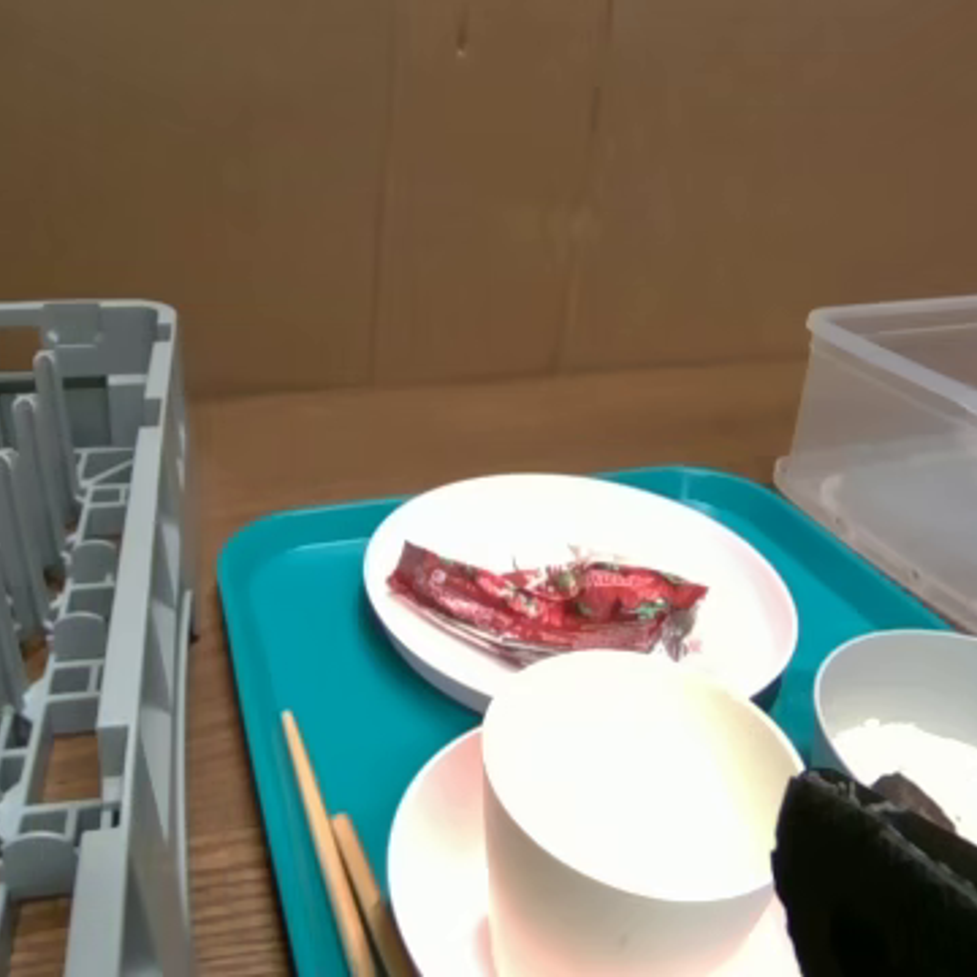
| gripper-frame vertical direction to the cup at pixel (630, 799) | down |
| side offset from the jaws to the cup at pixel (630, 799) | 6.3 centimetres right |
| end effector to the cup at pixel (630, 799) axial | 8.1 centimetres |
